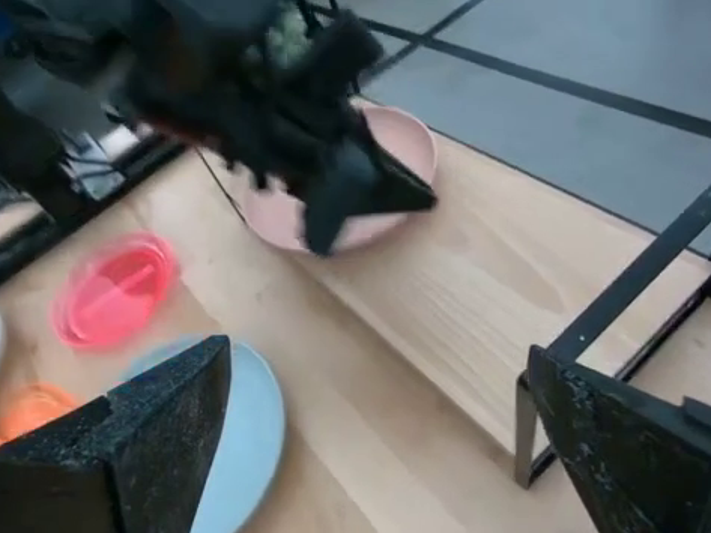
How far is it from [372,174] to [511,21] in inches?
92.78

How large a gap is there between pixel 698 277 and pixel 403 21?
8.156ft

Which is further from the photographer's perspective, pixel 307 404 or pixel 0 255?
pixel 0 255

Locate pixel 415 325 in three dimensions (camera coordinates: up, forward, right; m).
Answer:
(-0.045, 0.380, 0.046)

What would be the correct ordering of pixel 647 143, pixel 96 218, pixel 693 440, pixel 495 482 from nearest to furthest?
pixel 693 440 < pixel 495 482 < pixel 96 218 < pixel 647 143

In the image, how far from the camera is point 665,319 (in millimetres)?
336

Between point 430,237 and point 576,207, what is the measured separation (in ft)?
0.389

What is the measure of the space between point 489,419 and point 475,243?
5.81 inches

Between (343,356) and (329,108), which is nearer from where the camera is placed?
(329,108)

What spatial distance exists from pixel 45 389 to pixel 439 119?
177.8cm

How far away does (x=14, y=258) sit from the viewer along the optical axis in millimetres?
614

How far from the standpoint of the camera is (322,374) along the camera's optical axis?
0.424 metres

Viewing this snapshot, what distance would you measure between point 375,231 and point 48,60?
0.274 meters

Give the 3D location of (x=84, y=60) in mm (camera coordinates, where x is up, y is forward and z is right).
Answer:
(110, 249, -145)

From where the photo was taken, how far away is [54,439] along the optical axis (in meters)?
0.060

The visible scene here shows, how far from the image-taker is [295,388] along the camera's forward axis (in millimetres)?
423

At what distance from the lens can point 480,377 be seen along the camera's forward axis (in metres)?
0.343

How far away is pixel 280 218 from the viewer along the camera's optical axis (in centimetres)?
48.9

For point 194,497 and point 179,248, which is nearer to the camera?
point 194,497

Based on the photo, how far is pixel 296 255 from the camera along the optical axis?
46.1 cm

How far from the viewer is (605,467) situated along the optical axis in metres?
0.082

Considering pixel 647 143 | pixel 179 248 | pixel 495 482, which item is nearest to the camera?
pixel 495 482

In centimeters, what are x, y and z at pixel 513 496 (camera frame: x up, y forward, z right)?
(-15.6, 33.3, 10.6)
